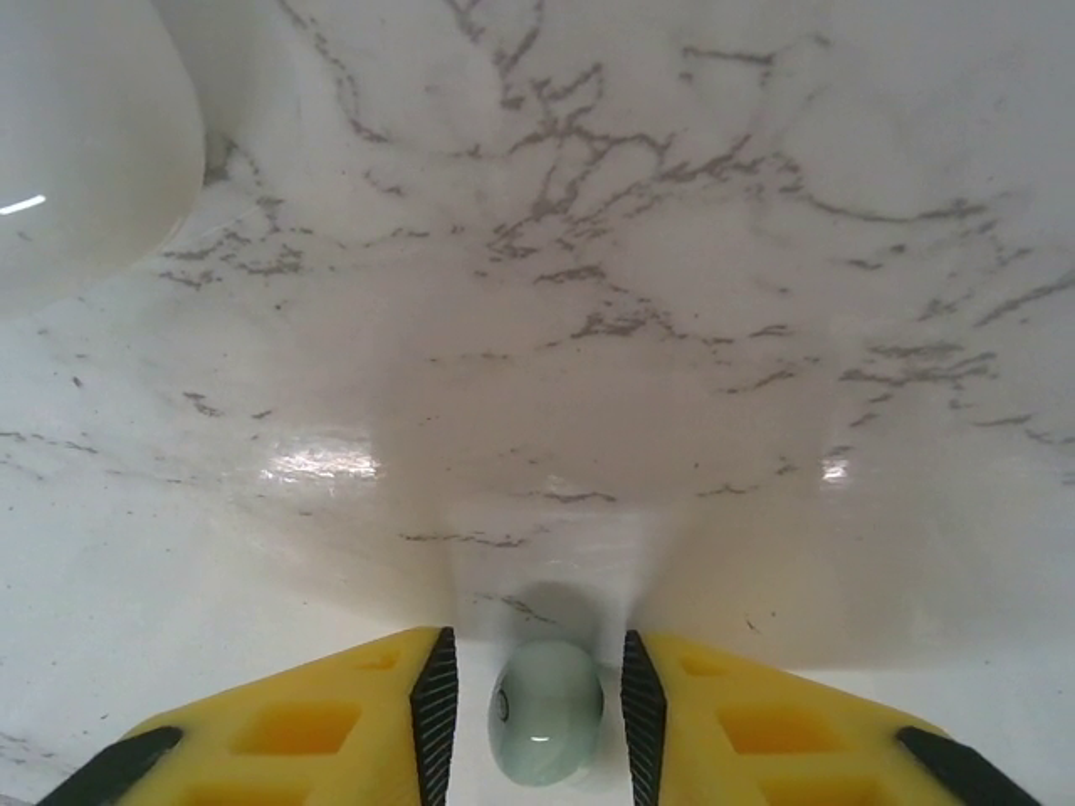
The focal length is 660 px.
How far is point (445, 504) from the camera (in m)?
0.085
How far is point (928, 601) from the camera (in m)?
0.083
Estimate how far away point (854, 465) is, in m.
0.075
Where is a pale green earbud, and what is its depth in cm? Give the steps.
Location: (546, 706)
Opposite edges: (489, 712), (602, 712)
Span in the image = 602 - 489 = 113 px
Actual span ≈ 1.6 cm
Depth = focal length · actual span / span in the image = 660 · 1.6 / 113 = 9.3 cm
